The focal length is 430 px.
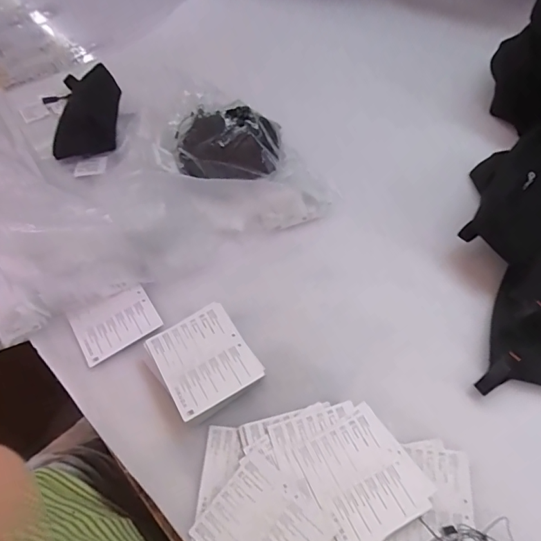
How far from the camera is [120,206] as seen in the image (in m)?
0.462

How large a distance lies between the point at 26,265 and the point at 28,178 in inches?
4.53

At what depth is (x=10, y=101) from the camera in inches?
27.07

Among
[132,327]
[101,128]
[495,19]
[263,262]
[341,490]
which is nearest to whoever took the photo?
[341,490]

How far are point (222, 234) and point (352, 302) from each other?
18.2 cm

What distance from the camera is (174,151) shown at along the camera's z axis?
59.2cm

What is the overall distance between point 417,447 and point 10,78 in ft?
2.933

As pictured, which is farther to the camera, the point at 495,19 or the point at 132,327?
the point at 495,19

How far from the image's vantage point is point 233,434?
43.0cm

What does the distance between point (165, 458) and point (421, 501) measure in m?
0.242

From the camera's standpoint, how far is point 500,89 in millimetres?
683

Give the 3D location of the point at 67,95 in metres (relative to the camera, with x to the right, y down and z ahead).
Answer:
(-0.323, -0.279, 0.686)

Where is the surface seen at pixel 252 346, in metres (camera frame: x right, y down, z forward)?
(-0.021, 0.089, 0.504)

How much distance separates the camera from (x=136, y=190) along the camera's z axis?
0.468 m

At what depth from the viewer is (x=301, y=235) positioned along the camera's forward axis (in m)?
0.557

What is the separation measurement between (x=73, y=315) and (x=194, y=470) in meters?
0.224

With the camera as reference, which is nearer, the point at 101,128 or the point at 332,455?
the point at 332,455

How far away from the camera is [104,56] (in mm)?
780

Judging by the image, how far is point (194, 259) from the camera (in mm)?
521

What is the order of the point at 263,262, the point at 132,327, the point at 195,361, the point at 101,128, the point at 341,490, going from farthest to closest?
the point at 101,128, the point at 263,262, the point at 132,327, the point at 195,361, the point at 341,490

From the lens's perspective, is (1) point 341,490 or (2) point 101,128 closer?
(1) point 341,490

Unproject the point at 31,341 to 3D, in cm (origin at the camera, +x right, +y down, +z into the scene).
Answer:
(-26.7, 8.0, 48.1)

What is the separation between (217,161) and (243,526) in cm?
41.5
